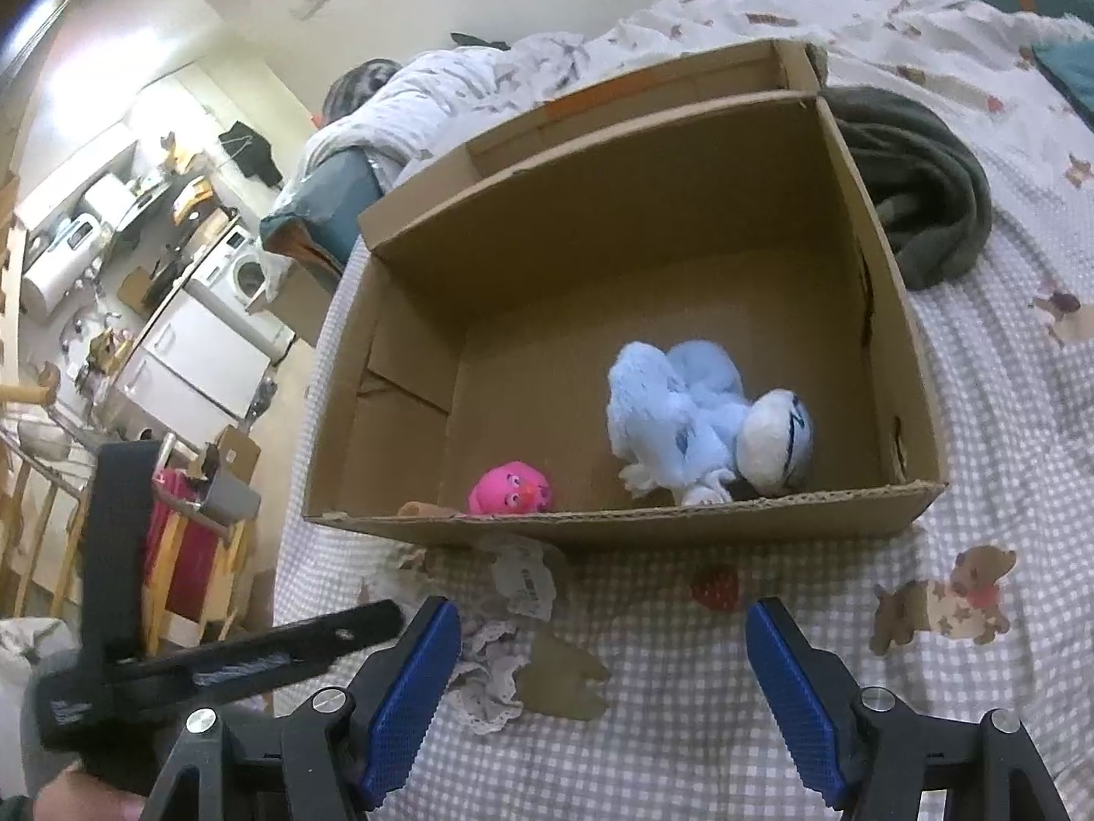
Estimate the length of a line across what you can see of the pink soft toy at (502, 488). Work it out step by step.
Real size: about 4.3 cm
Edges: (470, 490), (550, 486)
Apparent size = sqrt((550 - 470)^2 + (490 - 486)^2) = 80 px
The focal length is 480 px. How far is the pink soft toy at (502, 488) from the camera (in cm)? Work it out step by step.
Distance from the camera = focal length * real size / apparent size = 480 * 4.3 / 80 = 25.8 cm
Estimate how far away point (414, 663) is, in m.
0.088
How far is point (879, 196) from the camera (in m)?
0.227
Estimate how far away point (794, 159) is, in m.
0.182
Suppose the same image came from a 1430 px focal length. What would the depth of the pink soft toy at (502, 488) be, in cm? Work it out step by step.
Distance from the camera = focal length * real size / apparent size = 1430 * 4.3 / 80 = 76.9 cm
